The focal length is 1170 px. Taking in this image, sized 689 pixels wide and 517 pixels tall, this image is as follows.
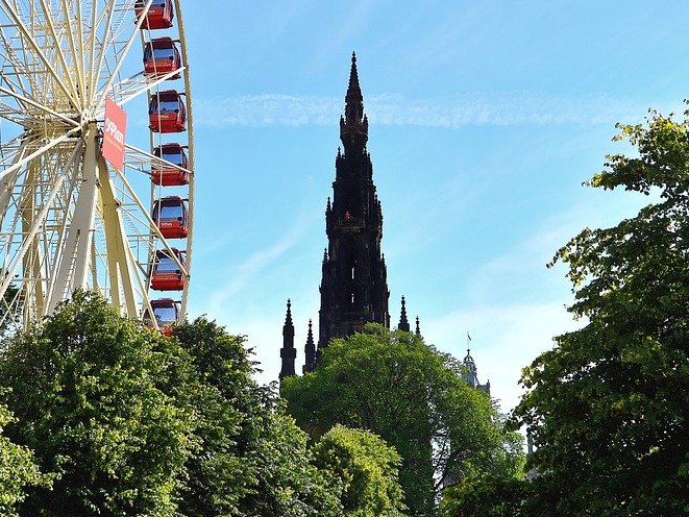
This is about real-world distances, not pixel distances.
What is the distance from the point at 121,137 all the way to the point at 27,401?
13.0 meters

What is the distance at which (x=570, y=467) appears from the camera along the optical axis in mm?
20184

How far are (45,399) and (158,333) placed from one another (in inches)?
358

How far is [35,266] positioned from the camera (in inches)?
1472

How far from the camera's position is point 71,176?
1482 inches

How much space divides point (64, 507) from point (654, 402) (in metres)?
15.5

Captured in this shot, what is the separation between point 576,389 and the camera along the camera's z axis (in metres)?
19.3

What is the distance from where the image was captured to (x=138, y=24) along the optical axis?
42.0 metres

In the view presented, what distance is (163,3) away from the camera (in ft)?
148

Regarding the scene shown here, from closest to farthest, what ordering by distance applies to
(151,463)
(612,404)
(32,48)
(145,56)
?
(612,404)
(151,463)
(32,48)
(145,56)

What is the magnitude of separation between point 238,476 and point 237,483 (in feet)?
1.11

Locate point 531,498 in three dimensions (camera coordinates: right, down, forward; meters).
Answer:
(3.13, 4.07, 20.76)

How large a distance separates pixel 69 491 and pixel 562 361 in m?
13.2

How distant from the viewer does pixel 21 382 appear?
98.5 ft

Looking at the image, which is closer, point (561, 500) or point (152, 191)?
point (561, 500)

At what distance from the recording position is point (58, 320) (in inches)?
1223

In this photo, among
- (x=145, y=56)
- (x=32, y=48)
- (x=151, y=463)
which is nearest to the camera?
(x=151, y=463)

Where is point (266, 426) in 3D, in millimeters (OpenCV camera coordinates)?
(-2853, 6055, 42773)

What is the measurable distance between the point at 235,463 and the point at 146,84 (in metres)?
14.2

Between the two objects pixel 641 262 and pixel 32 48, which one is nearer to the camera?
pixel 641 262

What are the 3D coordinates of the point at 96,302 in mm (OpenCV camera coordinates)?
(-6755, 1220, 31639)

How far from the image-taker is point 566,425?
19.6 meters

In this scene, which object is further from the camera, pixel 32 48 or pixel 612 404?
pixel 32 48
